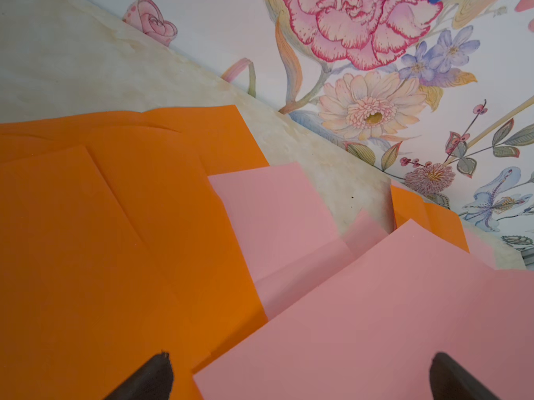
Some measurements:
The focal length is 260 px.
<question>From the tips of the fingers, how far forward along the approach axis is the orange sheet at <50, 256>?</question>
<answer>7 centimetres or so.</answer>
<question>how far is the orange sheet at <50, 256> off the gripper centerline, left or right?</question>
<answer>Around 16 centimetres to the left.</answer>
